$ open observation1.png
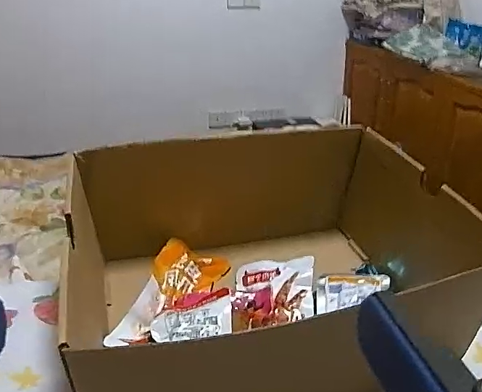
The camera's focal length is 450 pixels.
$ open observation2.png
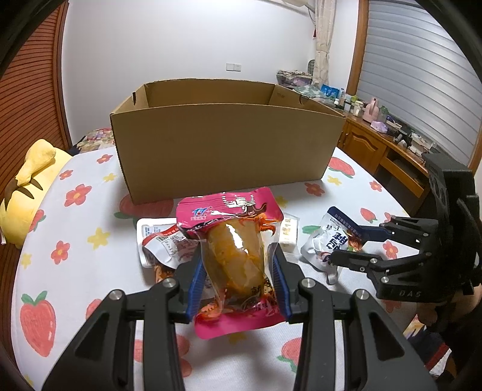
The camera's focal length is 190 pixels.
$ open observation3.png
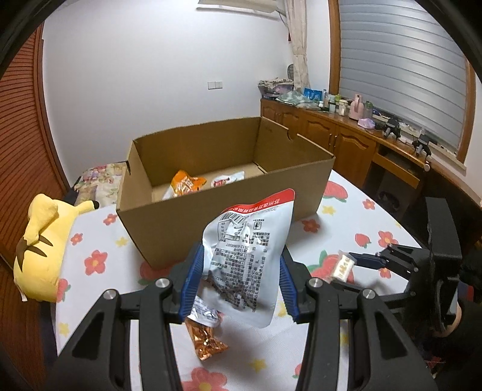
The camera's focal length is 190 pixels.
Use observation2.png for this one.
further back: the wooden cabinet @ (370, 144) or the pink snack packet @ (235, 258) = The wooden cabinet
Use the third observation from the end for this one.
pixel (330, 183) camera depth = 1.6 ft
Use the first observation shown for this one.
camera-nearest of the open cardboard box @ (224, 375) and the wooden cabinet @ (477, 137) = The open cardboard box
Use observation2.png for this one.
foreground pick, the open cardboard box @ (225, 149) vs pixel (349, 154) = The open cardboard box @ (225, 149)
